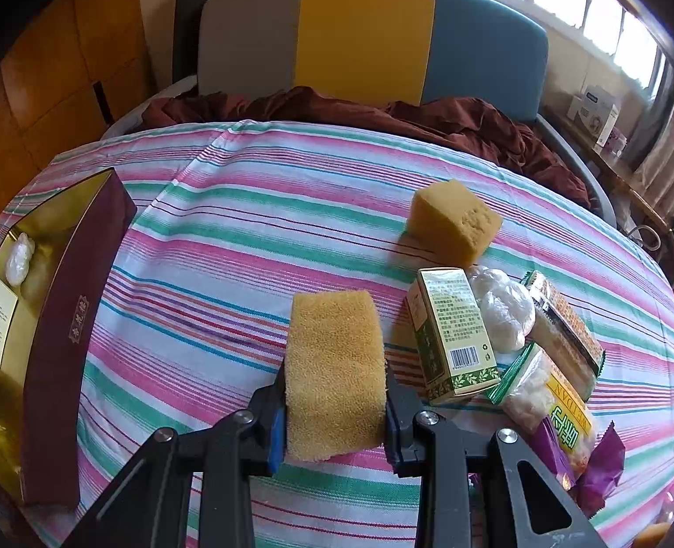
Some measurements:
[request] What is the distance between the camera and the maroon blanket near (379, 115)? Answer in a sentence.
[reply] The distance from the camera to the maroon blanket near (379, 115) comes out to 0.31m.
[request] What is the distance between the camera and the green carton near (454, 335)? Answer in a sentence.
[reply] The distance from the camera to the green carton near (454, 335) comes out to 0.12m.
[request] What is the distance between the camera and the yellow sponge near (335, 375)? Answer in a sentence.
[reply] The distance from the camera to the yellow sponge near (335, 375) comes out to 0.09m.
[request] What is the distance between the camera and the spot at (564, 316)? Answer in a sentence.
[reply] The distance from the camera to the spot at (564, 316) comes out to 0.14m.
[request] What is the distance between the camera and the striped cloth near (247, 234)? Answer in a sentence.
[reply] The distance from the camera to the striped cloth near (247, 234) comes out to 0.19m.
